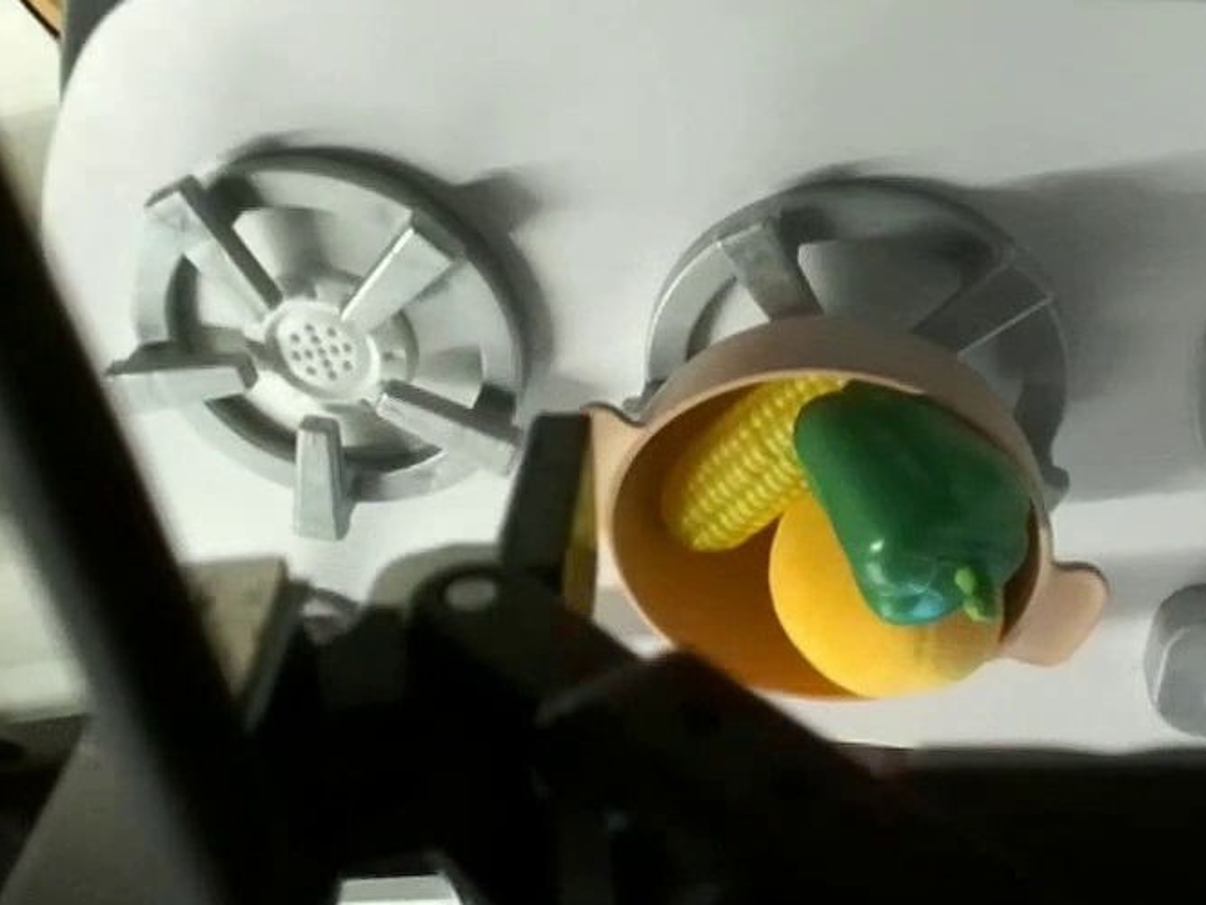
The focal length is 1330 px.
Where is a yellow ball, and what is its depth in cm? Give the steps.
Pixel: (881, 658)
Opposite edges: (770, 554), (957, 680)
Apparent size = sqrt((957 - 770)^2 + (680 - 554)^2) = 225 px
True size: about 6.2 cm
Distance = focal length * true size / apparent size = 1330 * 6.2 / 225 = 36.6 cm
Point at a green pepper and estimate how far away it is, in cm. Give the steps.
Pixel: (921, 495)
Opposite edges: (871, 386), (980, 619)
Apparent size = sqrt((980 - 871)^2 + (619 - 386)^2) = 257 px
True size: about 6.2 cm
Distance = focal length * true size / apparent size = 1330 * 6.2 / 257 = 32.1 cm
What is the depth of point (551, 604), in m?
0.115
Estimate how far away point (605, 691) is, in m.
0.094
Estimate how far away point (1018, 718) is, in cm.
50.6
